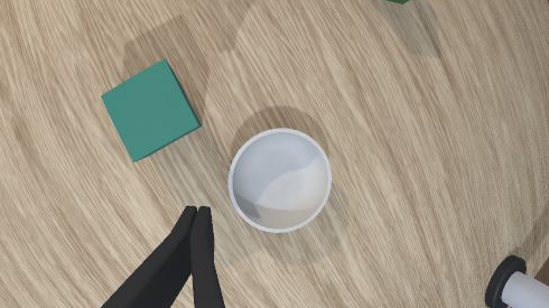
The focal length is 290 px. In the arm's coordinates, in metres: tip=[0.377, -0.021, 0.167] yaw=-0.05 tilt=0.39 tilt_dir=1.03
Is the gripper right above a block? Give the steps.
Block: at (150, 111)
Going straight down, the gripper lands at: (205, 178)
Offset right in the picture ≈ -0.034 m
Offset up in the picture ≈ 0.050 m
Picture right, in the arm's axes = (cos(yaw), sin(yaw)) = (cos(-0.05), sin(-0.05)) = (0.999, -0.050)
Picture up, in the arm's axes = (-sin(yaw), cos(yaw)) = (0.050, 0.999)
Move = offset right · picture right + offset up · picture up = -0.034 · (0.999, -0.050) + 0.050 · (0.050, 0.999) = (-0.031, 0.052) m
Goal = tip + move = (0.377, -0.021) + (-0.031, 0.052) = (0.346, 0.031) m
Distance to move = √((-0.031)² + 0.052²) = 0.061 m
Lined up (within 0.02 m)? 0.061 ≥ 0.02, so no
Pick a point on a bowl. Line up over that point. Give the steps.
Bowl: at (279, 180)
Going straight down, the gripper lands at: (205, 178)
Offset right in the picture ≈ 0.058 m
Offset up in the picture ≈ -0.002 m
Picture right, in the arm's axes = (cos(yaw), sin(yaw)) = (cos(-0.05), sin(-0.05)) = (0.999, -0.050)
Picture up, in the arm's axes = (-sin(yaw), cos(yaw)) = (0.050, 0.999)
Move = offset right · picture right + offset up · picture up = 0.058 · (0.999, -0.050) + (-0.002) · (0.050, 0.999) = (0.058, -0.005) m
Goal = tip + move = (0.377, -0.021) + (0.058, -0.005) = (0.435, -0.026) m
Distance to move = √(0.058² + (-0.005)²) = 0.058 m
Lined up already (within 0.02 m)? 0.058 ≥ 0.02, so no
